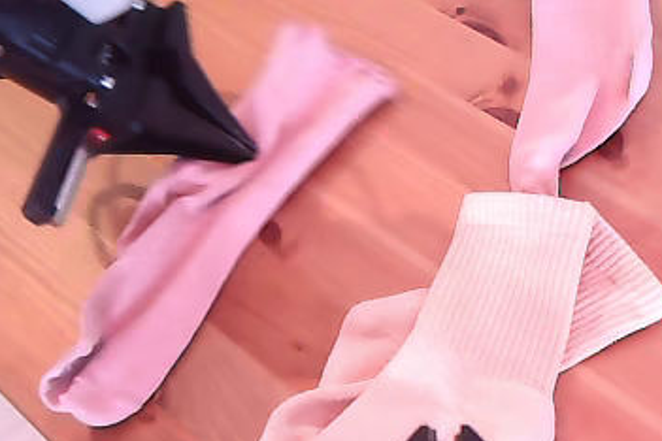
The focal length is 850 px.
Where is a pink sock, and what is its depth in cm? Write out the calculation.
Pixel: (198, 217)
Endpoints: (55, 409), (340, 56)
Span in the image = √((340 − 55)² + (409 − 56)²) = 454 px
Physical span ≈ 24.0 cm
Depth = focal length × physical span ÷ span in the image = 850 × 24.0 ÷ 454 = 44.9 cm
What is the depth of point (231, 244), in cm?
43.1
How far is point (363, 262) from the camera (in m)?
0.426
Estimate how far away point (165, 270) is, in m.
0.431
